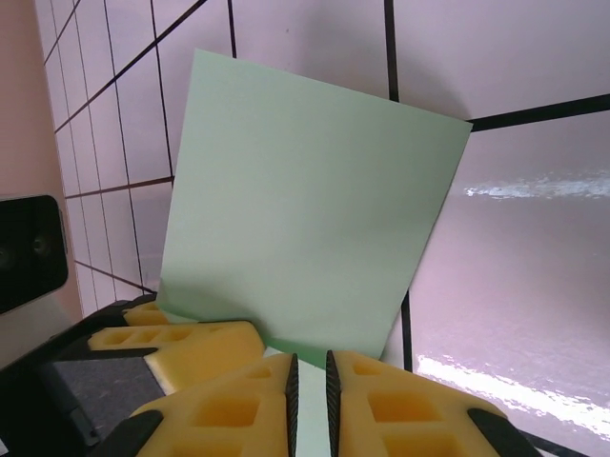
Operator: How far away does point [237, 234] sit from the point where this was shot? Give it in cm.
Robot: Approximately 14.0 cm.
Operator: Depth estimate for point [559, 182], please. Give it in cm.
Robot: Roughly 10.3 cm.
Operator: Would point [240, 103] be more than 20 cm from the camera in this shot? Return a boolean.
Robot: False
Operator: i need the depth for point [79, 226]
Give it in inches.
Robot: The depth is 21.3 in.
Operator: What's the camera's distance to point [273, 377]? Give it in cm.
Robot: Roughly 7.5 cm from the viewpoint.
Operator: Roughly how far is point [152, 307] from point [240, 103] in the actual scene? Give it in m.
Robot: Straight line: 0.103 m.
